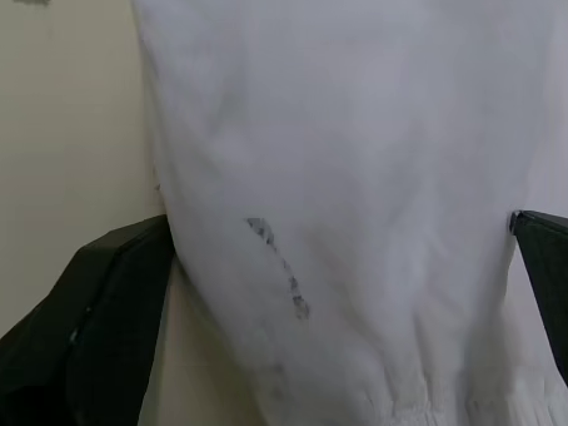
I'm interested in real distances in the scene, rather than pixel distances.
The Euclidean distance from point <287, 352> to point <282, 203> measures 2.6 cm.
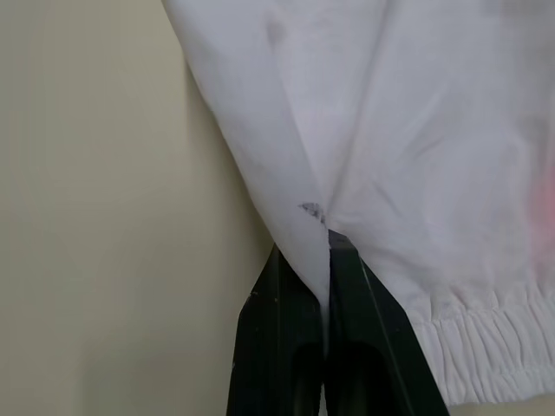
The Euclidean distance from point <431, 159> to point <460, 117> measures 1.7 cm.
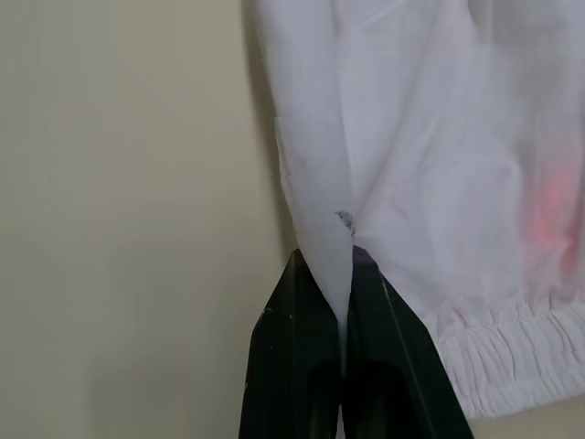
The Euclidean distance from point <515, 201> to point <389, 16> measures 6.8 cm.
